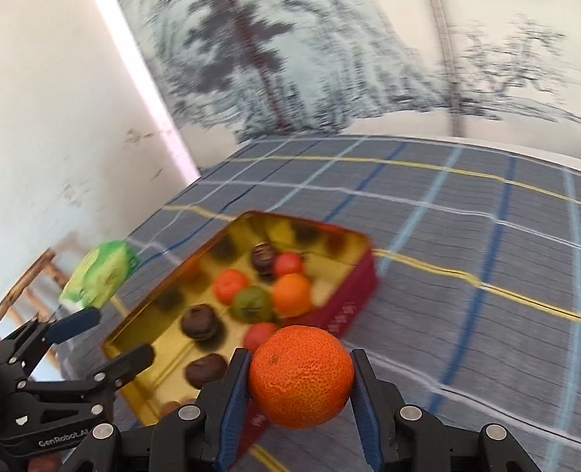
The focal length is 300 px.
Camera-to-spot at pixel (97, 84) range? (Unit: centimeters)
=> 85 centimetres.
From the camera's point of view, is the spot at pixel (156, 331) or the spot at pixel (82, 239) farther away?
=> The spot at pixel (82, 239).
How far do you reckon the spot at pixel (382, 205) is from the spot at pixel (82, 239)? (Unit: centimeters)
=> 105 centimetres.
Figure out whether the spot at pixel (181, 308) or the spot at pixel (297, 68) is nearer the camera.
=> The spot at pixel (181, 308).
